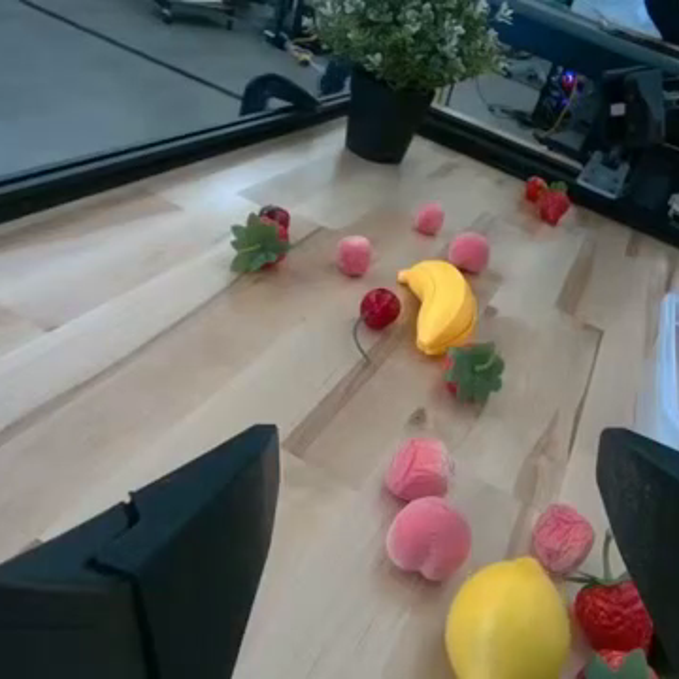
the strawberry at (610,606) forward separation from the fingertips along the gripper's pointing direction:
9.1 cm.
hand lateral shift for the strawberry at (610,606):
7.6 cm right.
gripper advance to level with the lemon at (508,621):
5.7 cm.
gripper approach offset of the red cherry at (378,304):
23.3 cm.
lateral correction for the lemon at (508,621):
Right.
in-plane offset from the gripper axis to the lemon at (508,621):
2.9 cm right and 9.4 cm down.
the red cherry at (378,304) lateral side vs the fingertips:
Left.
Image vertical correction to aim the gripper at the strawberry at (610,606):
Down.
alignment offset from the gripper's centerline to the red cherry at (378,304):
1.6 cm left and 3.9 cm down.
